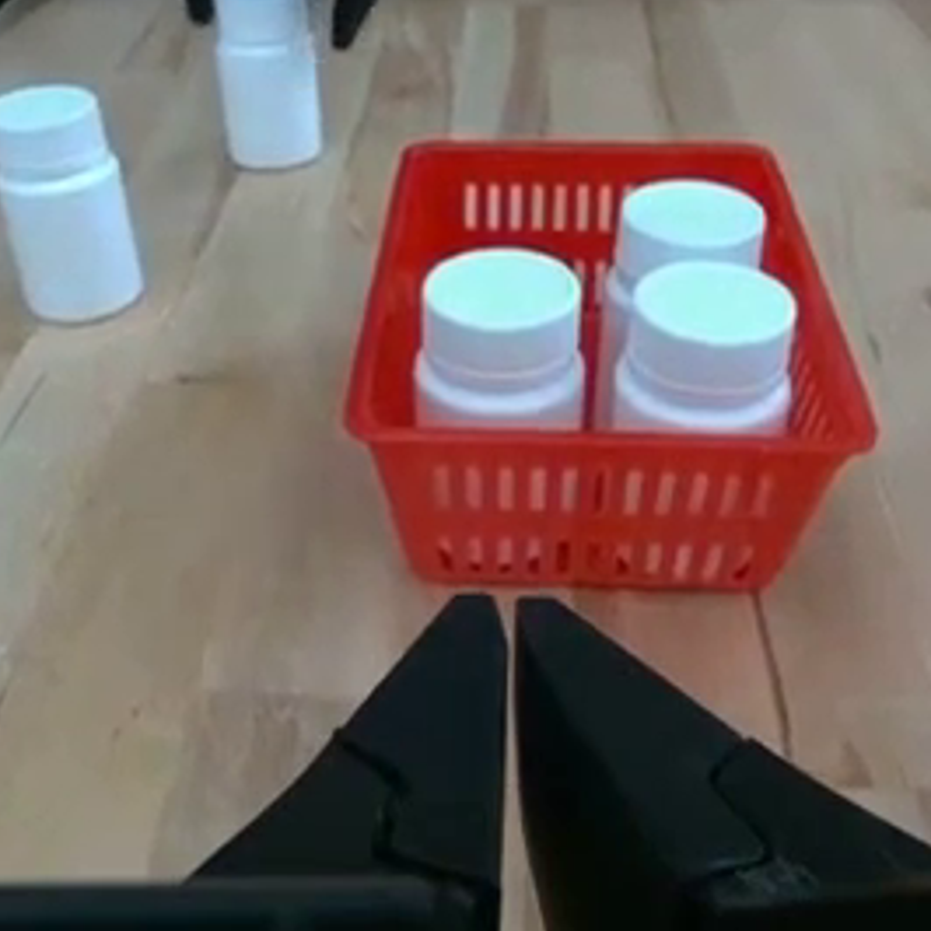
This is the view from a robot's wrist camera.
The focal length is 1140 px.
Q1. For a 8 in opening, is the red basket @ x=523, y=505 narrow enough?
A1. Yes

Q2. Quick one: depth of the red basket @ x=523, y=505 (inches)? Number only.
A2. 10.2

